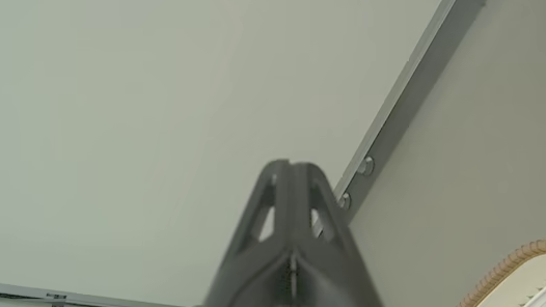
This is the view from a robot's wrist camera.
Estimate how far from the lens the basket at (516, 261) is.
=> 44.7 cm
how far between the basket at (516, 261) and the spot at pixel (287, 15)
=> 47.6 cm
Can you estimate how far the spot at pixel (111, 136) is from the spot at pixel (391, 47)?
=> 47.4 cm
